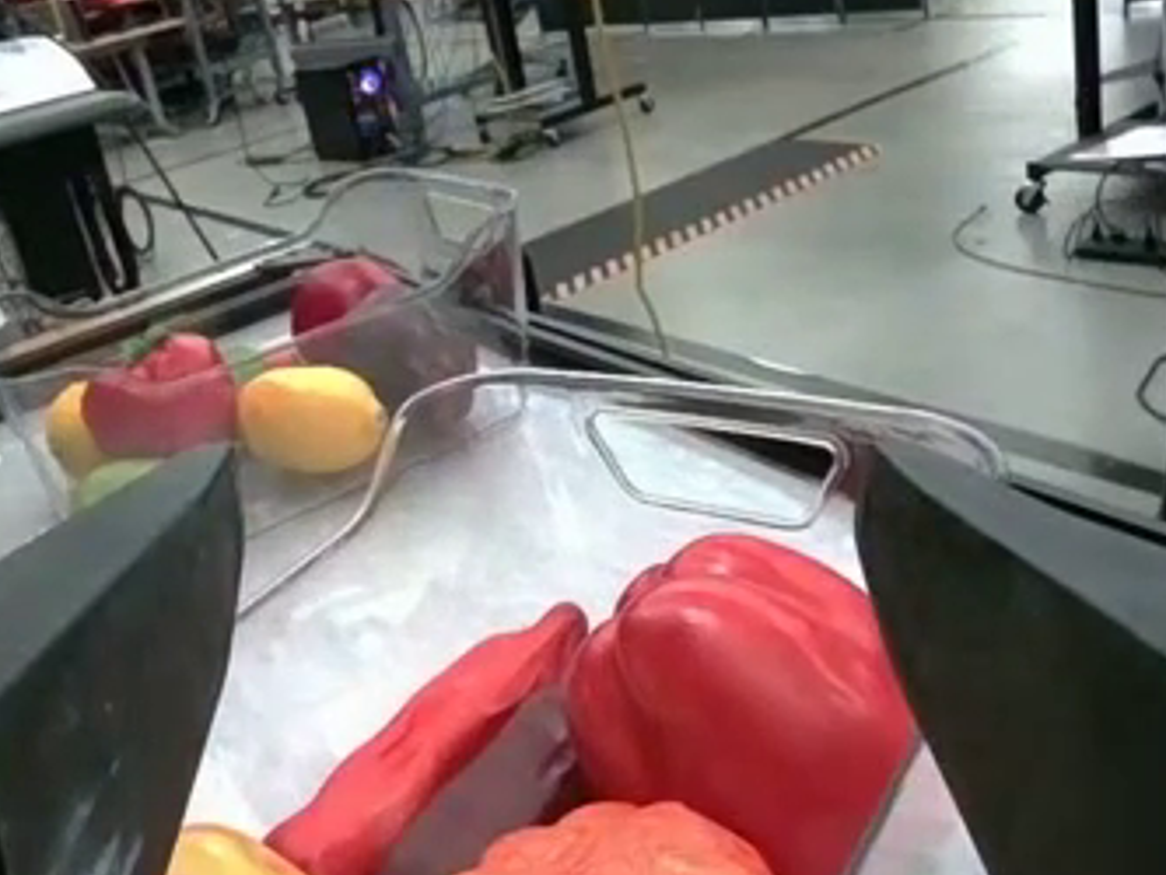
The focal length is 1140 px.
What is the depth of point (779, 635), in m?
0.255
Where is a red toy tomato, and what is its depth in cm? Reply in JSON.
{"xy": [162, 400], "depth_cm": 49.7}
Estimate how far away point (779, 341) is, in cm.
253.6
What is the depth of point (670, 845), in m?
0.212
